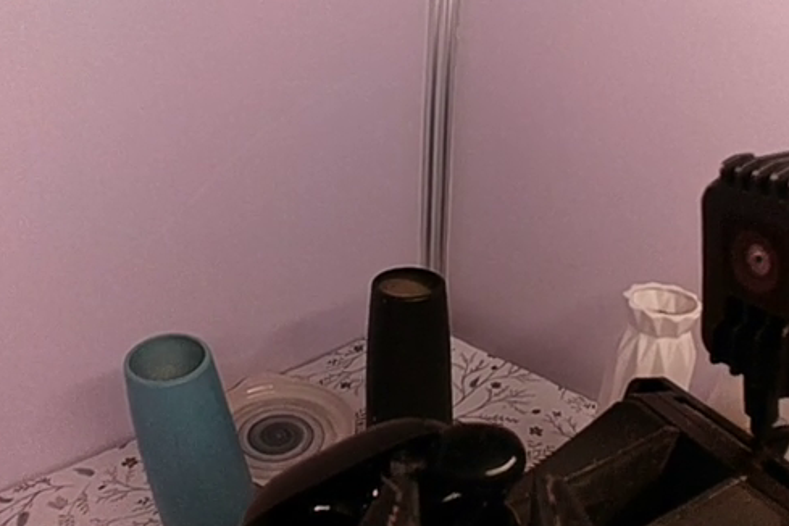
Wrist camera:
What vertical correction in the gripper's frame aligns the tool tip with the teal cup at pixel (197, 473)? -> The up/down offset of the teal cup at pixel (197, 473) from the tool axis, in the tool frame, is 24.3cm down.
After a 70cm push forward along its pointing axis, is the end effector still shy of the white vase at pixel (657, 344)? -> no
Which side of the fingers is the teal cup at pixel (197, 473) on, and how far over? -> Close to 21.5cm to the left.
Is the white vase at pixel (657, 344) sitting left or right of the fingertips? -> The white vase at pixel (657, 344)? right.
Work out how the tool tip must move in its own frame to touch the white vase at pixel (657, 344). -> Go 15.2cm to the right, 19.5cm down and 28.8cm forward.
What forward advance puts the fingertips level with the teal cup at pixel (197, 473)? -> 17.6cm more.
